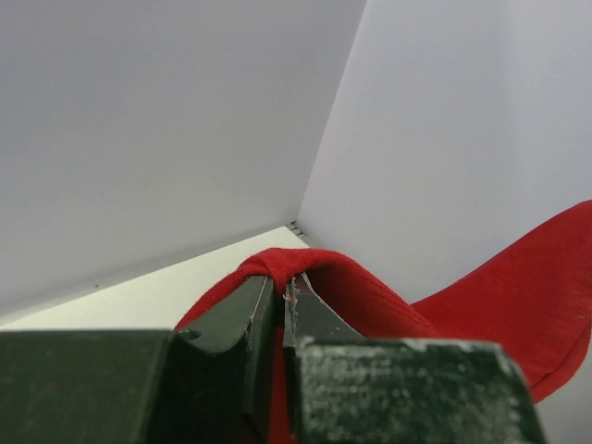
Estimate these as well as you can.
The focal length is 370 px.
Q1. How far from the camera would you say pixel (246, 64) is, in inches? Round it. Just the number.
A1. 30

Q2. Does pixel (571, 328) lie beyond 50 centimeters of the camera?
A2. nope

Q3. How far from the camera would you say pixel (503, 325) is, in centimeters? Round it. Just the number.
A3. 28

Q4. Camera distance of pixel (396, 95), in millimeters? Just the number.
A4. 903

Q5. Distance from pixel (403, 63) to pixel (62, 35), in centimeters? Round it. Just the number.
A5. 70

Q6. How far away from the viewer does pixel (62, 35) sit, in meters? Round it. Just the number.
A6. 0.53

